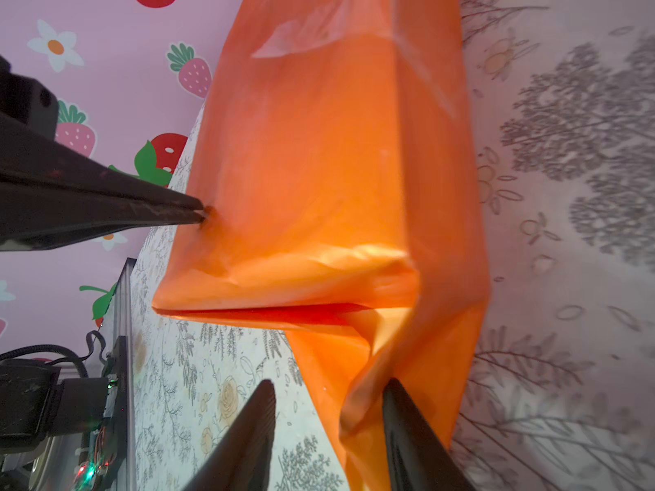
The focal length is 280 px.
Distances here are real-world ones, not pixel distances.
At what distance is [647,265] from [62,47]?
701 mm

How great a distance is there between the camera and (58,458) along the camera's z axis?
559mm

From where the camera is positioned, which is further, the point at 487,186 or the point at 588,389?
the point at 487,186

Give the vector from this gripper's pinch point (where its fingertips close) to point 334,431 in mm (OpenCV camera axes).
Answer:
(2, 36, 41)

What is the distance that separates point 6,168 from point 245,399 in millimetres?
173

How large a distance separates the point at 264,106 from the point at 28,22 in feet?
1.914

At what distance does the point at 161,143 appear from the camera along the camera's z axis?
564 mm

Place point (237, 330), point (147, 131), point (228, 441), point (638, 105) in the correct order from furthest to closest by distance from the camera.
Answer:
point (147, 131), point (237, 330), point (638, 105), point (228, 441)

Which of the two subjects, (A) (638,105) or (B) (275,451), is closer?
(A) (638,105)

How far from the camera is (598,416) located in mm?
80

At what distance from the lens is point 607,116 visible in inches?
3.70

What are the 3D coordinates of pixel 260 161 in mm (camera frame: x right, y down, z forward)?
(-24, -28, 99)

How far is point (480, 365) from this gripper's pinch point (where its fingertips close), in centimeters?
5.7

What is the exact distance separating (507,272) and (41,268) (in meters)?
0.772

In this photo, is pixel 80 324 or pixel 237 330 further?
pixel 80 324

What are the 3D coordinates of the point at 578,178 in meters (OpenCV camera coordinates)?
(0.088, -0.022, 0.096)

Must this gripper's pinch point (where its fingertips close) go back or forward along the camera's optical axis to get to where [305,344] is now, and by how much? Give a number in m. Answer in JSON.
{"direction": "forward", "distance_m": 0.066}

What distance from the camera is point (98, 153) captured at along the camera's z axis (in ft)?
1.698

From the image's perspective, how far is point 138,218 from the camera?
109 mm

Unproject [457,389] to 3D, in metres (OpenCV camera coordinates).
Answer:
(0.048, 0.049, 0.102)

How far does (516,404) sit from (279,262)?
0.091 m

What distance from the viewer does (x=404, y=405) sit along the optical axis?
0.263 feet

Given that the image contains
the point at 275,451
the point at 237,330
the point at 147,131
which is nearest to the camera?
the point at 275,451

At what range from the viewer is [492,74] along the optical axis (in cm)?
12.8

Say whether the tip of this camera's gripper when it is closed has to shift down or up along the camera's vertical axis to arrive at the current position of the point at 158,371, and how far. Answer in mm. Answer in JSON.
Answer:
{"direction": "down", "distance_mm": 90}

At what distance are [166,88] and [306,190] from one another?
2.017 ft

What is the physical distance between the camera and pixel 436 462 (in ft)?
0.204
